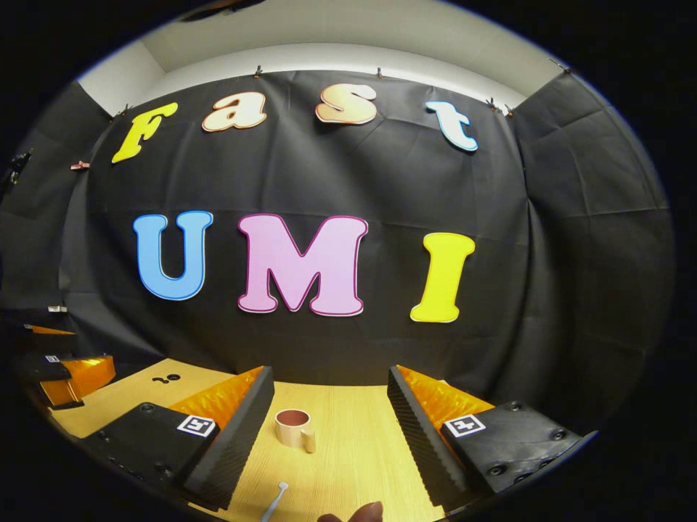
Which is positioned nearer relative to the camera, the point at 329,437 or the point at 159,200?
the point at 329,437

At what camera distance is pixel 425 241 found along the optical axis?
68.1 centimetres

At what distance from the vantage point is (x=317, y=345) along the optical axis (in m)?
0.649

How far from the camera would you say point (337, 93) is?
0.716 metres

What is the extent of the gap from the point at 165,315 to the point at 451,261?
0.960 metres

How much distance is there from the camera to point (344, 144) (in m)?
0.684

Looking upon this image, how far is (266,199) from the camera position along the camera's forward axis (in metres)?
0.637

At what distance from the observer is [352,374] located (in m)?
0.668

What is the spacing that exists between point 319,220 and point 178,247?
45.1cm

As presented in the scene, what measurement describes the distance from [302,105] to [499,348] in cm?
126.4

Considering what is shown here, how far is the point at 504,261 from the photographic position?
713mm

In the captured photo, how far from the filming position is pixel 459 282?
0.686 meters

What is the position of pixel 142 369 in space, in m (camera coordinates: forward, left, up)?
(0.562, 0.820, -0.499)

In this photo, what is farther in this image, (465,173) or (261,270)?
(465,173)

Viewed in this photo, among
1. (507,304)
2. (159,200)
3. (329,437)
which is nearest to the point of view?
(329,437)

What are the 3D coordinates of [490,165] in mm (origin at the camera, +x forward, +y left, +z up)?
(754, -588, 441)

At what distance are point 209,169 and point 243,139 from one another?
0.162 m

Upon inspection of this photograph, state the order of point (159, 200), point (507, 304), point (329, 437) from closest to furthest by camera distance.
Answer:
point (329, 437)
point (159, 200)
point (507, 304)

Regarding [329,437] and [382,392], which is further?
[382,392]

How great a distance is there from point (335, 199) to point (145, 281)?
686mm

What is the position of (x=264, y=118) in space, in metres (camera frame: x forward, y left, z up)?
(0.650, 0.283, 0.583)

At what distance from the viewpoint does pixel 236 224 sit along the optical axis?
0.618 metres

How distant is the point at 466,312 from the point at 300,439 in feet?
2.087
